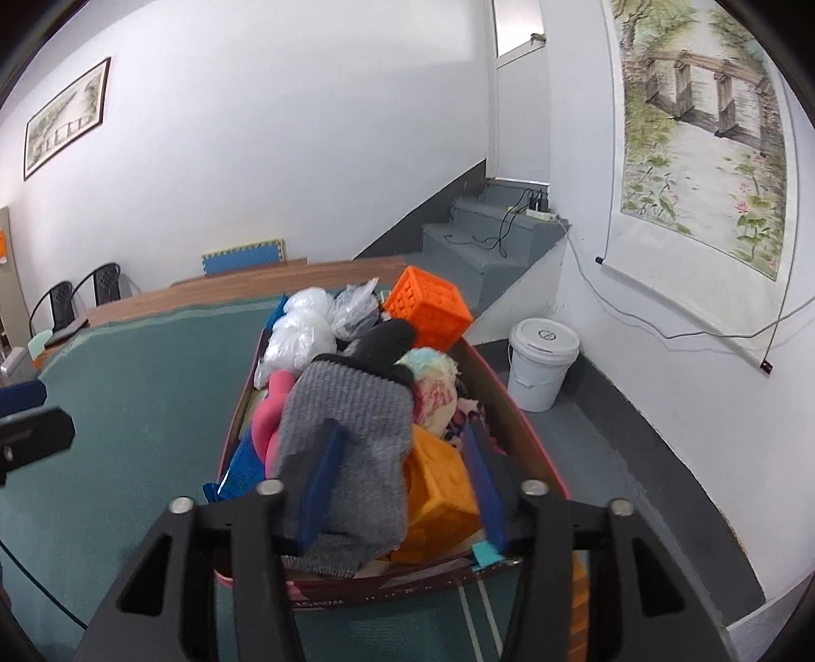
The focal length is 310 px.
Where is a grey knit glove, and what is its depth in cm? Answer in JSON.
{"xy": [352, 408], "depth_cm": 12.6}
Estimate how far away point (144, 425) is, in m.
0.24
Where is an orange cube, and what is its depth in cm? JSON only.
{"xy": [428, 306], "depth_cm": 23.5}
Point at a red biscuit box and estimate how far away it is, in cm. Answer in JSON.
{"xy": [511, 410], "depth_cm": 18.5}
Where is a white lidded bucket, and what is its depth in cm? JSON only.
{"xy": [543, 364], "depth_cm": 118.4}
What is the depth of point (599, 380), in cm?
113.1
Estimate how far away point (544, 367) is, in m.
1.20
